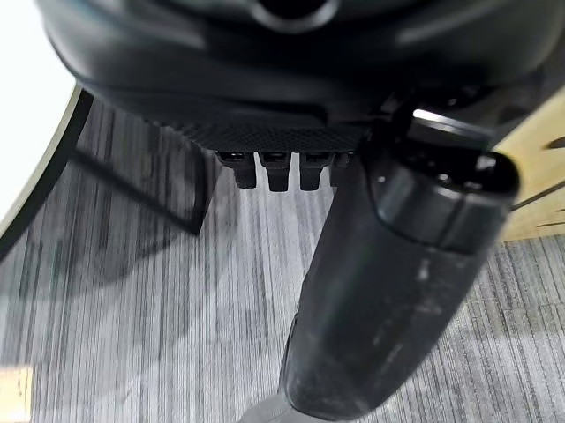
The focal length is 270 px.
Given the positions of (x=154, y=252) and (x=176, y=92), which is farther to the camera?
(x=154, y=252)

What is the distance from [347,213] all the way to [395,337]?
0.104 ft

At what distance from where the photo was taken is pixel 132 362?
1.940 ft

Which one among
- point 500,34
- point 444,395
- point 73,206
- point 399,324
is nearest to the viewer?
point 500,34

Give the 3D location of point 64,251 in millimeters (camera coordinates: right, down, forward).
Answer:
(-584, 78, 680)

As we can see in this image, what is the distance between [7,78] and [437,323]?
508mm

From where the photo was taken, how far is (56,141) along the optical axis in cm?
28.9

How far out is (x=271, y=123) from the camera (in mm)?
63

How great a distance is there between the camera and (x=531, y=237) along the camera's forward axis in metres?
0.558

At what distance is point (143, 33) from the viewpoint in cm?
4.2

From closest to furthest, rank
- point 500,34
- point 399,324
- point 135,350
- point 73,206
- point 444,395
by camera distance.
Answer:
1. point 500,34
2. point 399,324
3. point 444,395
4. point 135,350
5. point 73,206

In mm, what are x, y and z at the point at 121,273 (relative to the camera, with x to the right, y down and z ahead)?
(-419, 128, 650)

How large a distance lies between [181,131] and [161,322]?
651 millimetres

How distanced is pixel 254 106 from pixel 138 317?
70.7 cm

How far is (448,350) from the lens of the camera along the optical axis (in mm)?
525

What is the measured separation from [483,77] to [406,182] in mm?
22

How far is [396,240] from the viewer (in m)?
0.054

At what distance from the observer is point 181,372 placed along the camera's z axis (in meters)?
0.573

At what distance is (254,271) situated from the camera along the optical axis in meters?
0.615

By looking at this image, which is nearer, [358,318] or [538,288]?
[358,318]

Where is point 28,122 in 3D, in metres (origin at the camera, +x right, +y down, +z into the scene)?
(-0.298, -0.110, 0.298)

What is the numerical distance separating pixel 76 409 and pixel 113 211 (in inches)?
17.80

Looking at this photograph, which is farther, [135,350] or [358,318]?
[135,350]
